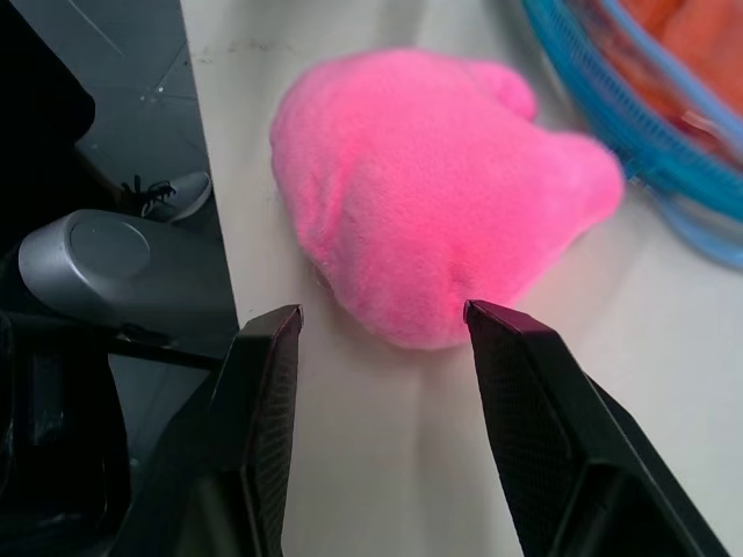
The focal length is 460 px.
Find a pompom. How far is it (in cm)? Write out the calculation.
Location: (435, 193)
Opposite edges: (323, 63), (530, 287)
Size in the image = √((530 − 323)² + (287 − 63)²) = 305 px
Physical size ≈ 7.9 cm
Depth = focal length × physical size / size in the image = 460 × 7.9 / 305 = 11.9 cm
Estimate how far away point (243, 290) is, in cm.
17.2
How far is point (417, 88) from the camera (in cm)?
11.8
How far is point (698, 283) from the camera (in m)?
0.15
